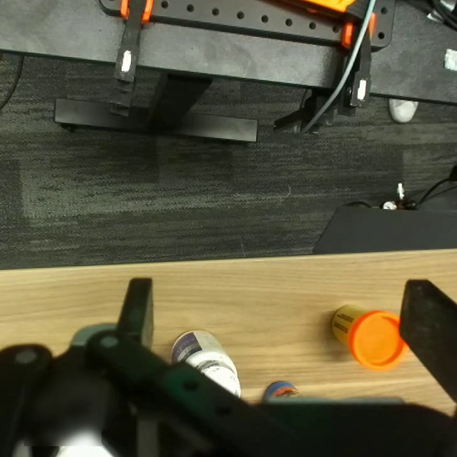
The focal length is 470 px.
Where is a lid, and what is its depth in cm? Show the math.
Location: (376, 344)
Opposite edges: (368, 312), (384, 370)
Size in the image = √((384 - 368)² + (370 - 312)²) = 60 px
Actual size ≈ 5.1 cm
Distance from the camera = focal length · actual size / size in the image = 470 · 5.1 / 60 = 40.0 cm
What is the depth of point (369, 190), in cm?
160.5
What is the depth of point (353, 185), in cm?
159.4
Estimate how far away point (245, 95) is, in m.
1.509
